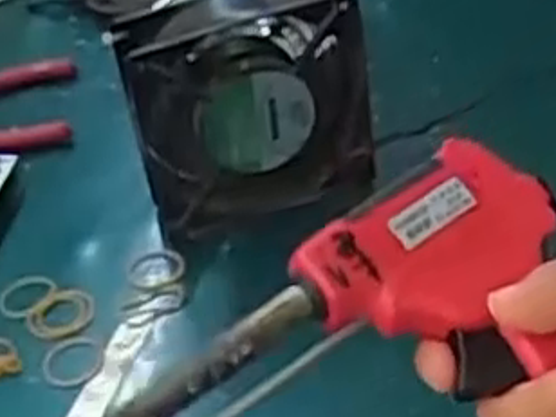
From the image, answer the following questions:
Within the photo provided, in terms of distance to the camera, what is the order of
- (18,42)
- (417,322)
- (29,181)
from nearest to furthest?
(417,322), (29,181), (18,42)

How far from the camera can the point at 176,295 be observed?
0.590 meters

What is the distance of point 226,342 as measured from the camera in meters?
0.373

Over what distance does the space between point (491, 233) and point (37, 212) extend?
1.028ft

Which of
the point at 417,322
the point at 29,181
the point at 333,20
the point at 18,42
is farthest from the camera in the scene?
the point at 18,42

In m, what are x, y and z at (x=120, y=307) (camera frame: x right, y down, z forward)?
(-0.079, 0.050, 0.579)

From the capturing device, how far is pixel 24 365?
1.847 ft

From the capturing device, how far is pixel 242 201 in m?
0.605

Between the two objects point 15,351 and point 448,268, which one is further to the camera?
point 15,351

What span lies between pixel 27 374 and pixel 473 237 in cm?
25.8

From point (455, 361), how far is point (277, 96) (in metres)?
0.225

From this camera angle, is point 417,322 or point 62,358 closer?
point 417,322

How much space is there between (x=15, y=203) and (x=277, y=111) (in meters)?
0.168

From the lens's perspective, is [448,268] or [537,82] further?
[537,82]

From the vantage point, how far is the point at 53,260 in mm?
608

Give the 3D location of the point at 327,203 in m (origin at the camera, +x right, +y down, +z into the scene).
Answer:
(0.027, -0.003, 0.625)

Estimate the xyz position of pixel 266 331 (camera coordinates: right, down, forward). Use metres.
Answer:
(-0.004, 0.040, 0.379)

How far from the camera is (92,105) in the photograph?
72.4 cm

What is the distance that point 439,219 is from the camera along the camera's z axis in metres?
0.392

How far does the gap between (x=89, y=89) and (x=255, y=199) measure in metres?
0.187

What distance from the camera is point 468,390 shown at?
1.240 ft

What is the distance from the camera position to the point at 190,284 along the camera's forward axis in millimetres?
601
